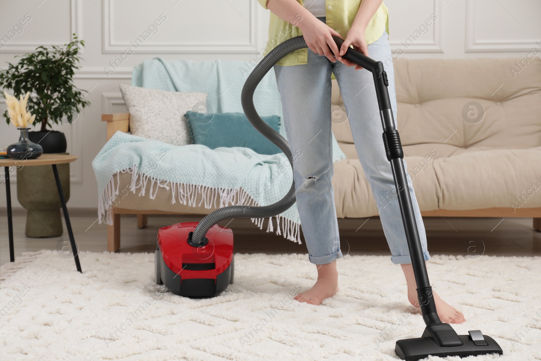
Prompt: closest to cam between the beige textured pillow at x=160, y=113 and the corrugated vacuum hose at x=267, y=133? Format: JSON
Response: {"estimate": "corrugated vacuum hose"}

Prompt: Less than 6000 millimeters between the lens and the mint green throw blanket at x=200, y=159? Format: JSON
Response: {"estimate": true}

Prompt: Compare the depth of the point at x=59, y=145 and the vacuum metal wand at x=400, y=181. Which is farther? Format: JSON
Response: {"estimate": "point at x=59, y=145"}

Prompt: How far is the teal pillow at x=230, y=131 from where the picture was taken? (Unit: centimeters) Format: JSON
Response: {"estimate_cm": 306.4}

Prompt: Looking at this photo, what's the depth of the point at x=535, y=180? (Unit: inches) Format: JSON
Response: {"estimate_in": 97.5}

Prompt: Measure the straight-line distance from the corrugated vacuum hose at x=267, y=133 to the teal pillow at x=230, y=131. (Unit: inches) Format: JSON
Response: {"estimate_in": 34.1}

